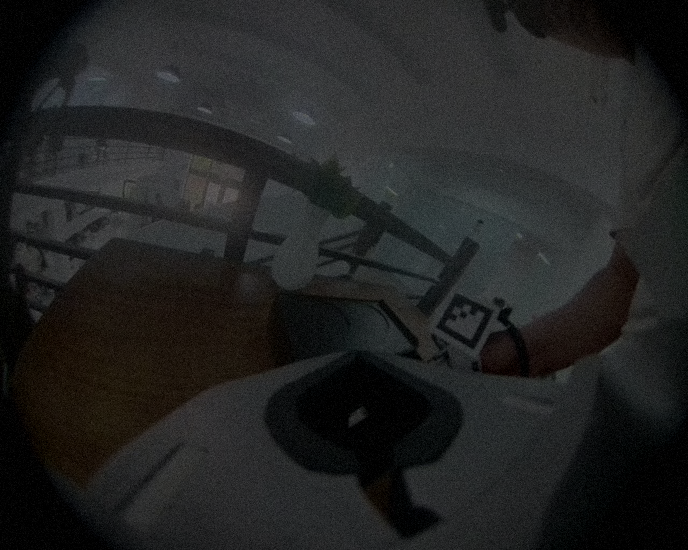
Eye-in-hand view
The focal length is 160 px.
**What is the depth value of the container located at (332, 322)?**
25.7 cm

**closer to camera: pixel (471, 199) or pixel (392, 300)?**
pixel (392, 300)

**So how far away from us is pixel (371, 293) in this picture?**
60.5 cm

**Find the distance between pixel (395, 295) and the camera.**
71.5 cm

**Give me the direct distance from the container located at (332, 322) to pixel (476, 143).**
232.1 cm

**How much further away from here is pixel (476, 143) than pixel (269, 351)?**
103.0 cm

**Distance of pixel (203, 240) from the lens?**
141.8 cm

